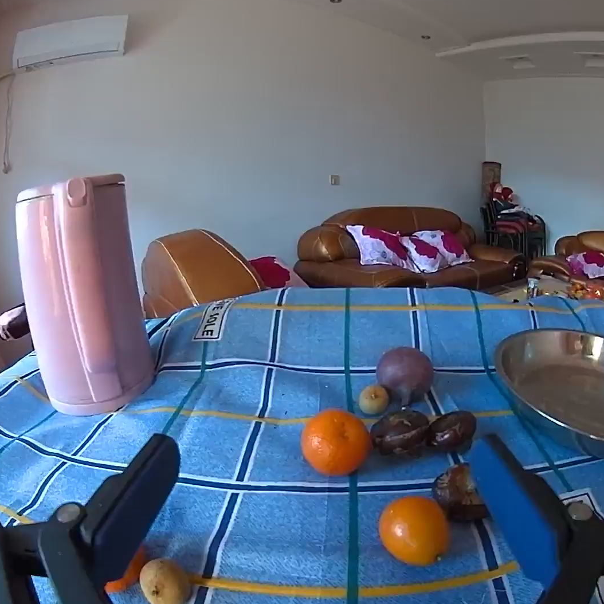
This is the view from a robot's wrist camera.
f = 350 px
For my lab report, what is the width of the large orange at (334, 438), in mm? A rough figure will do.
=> 45 mm
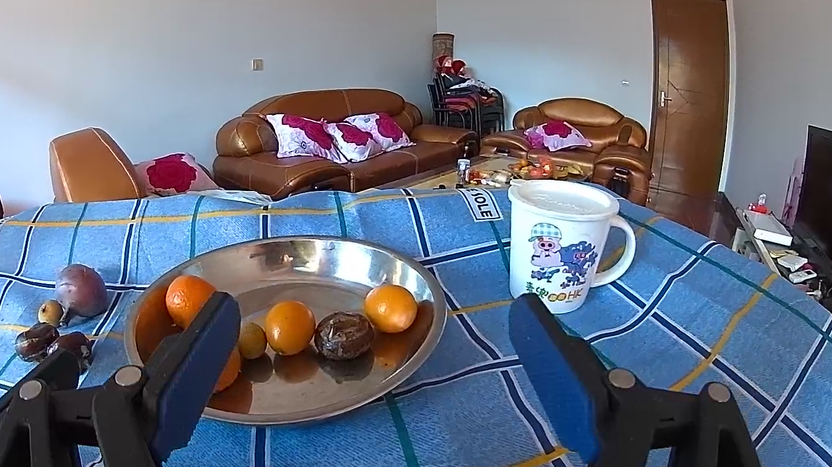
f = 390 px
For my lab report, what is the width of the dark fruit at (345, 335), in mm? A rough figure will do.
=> 42 mm
